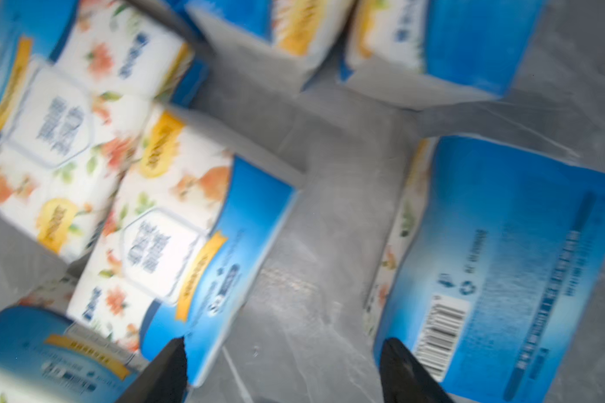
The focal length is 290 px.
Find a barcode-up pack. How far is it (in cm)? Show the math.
Location: (507, 271)
Edges: (460, 396), (538, 155)
Size in the image = sqrt((538 - 460)**2 + (396 - 155)**2) = 253 px
True size ~ 12.7 cm
Depth = focal length * true size / size in the image = 290 * 12.7 / 253 = 14.6 cm
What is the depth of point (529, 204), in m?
0.145
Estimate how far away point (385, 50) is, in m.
0.120
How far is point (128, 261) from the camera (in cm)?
16.0
